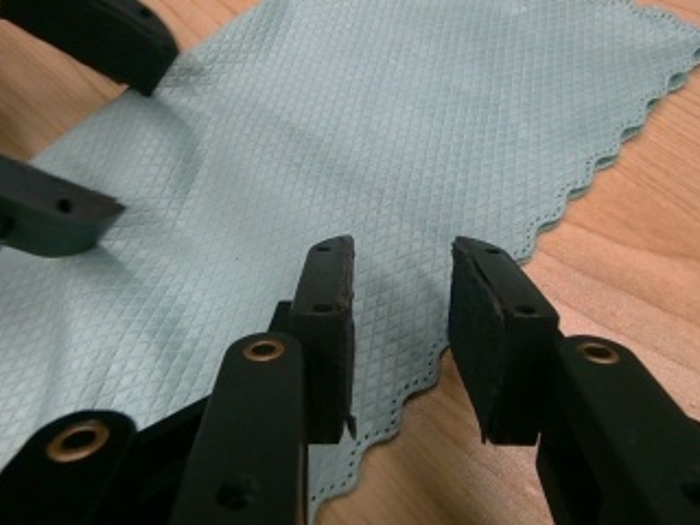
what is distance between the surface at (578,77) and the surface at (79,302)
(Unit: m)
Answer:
0.157 metres
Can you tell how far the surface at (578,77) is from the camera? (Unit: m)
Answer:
0.147 metres
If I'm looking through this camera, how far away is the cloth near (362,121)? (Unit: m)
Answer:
0.141 metres
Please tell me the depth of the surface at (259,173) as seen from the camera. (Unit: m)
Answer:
0.133 metres
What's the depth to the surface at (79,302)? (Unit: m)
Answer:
0.116 metres
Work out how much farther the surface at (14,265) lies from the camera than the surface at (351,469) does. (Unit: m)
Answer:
0.028 metres
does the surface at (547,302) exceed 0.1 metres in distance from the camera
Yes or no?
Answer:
No
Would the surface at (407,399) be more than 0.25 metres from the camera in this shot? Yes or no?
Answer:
No
